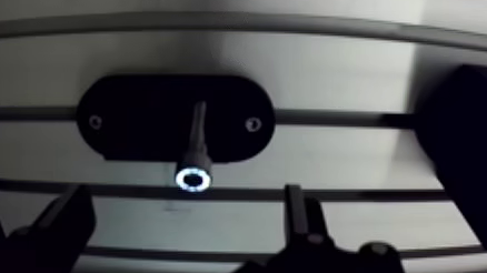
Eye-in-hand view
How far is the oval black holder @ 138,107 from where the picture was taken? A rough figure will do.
21 cm
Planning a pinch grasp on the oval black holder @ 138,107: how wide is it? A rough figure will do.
4 cm
